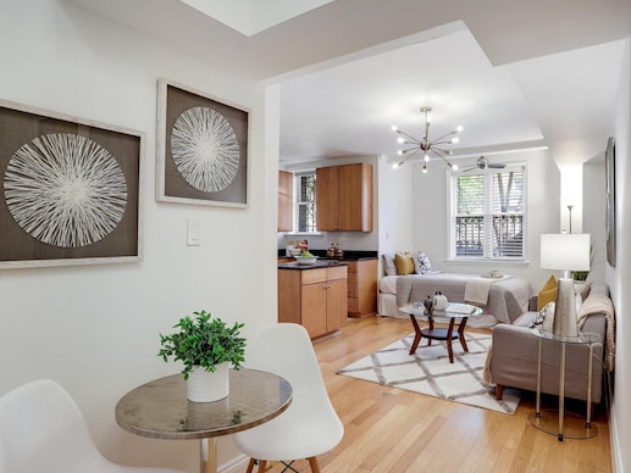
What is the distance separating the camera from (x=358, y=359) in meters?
4.19

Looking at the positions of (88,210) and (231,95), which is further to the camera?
(231,95)

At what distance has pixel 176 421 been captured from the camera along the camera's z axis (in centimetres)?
128

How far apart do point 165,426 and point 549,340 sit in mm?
2605

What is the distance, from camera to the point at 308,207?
7.57 meters

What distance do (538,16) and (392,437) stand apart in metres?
2.36

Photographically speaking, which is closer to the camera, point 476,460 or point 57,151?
point 57,151

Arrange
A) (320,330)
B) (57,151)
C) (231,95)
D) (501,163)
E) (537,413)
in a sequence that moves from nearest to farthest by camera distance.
1. (57,151)
2. (231,95)
3. (537,413)
4. (320,330)
5. (501,163)

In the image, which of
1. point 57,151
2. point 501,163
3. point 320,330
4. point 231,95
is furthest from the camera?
point 501,163

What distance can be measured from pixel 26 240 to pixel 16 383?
0.47 meters

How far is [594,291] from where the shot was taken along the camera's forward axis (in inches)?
140

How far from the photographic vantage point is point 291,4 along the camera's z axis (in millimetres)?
1591

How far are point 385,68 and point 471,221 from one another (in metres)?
4.26

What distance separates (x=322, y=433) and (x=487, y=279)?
14.6ft

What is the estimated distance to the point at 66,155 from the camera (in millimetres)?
1500

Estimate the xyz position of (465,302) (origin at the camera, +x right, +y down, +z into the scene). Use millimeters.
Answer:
(2016, 894, 5421)

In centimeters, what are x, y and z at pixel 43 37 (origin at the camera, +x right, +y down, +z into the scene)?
(-92, -68, 145)

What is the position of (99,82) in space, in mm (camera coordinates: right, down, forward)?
(-815, -583, 1603)

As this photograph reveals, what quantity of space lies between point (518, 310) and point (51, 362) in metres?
5.22

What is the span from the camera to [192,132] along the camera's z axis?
1.92m

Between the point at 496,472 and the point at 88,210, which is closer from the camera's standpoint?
the point at 88,210

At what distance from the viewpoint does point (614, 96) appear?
2.65 metres

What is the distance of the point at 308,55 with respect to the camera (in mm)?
1921
